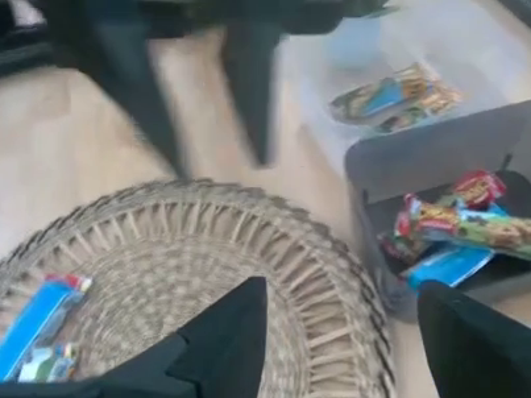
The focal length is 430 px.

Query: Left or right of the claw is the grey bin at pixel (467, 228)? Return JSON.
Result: {"value": "right"}
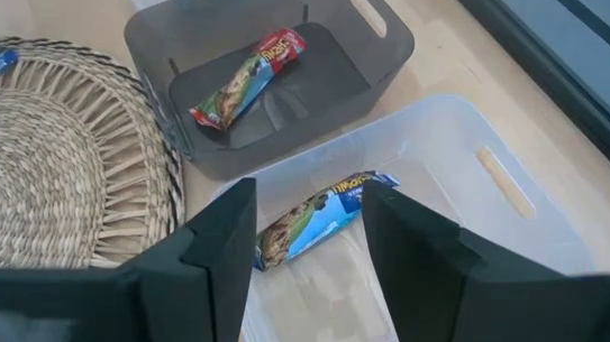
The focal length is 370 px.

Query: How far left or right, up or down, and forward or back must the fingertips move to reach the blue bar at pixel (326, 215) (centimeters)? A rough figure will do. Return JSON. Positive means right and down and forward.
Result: {"right_cm": 3, "down_cm": 9, "forward_cm": 14}
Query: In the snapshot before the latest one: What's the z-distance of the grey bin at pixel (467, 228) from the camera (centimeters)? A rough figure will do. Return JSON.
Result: {"value_cm": 35}
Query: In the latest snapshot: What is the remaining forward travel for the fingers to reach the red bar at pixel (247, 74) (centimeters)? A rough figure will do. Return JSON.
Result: {"value_cm": 24}
